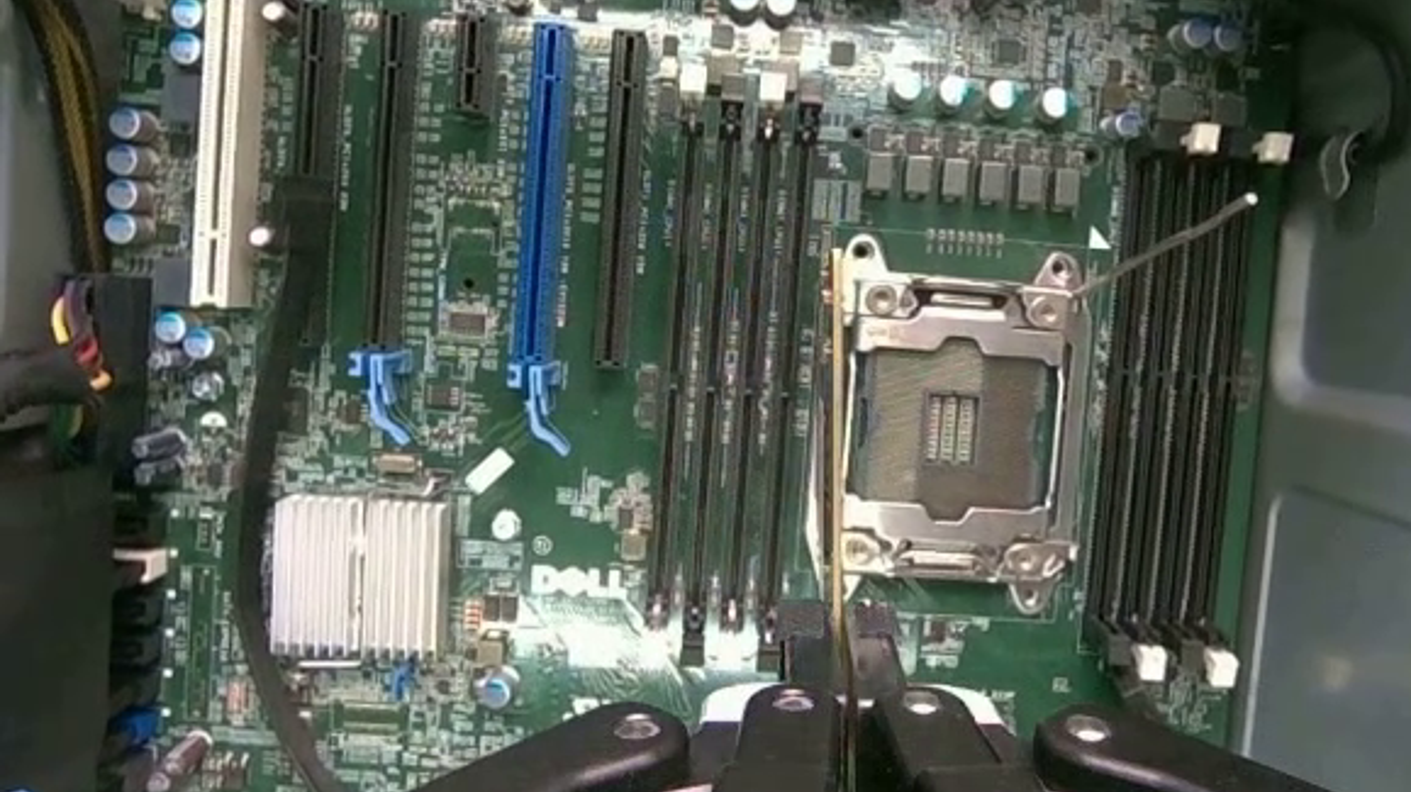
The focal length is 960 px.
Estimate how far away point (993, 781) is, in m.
0.090
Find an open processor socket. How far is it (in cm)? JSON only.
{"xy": [963, 413], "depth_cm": 26.8}
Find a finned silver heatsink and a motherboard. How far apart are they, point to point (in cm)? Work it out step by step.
Finned silver heatsink: at (361, 573), depth ≈ 25.7 cm
Motherboard: at (466, 449), depth ≈ 26.4 cm
Difference in the image plane ≈ 4.2 cm
Depth difference = 26.4 − 25.7 = 0.7 cm
Straight-line distance = √(difference in the image plane² + depth difference²) = √(4.2² + 0.7²) = 4.3 cm
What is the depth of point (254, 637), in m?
0.258
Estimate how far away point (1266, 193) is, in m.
0.272
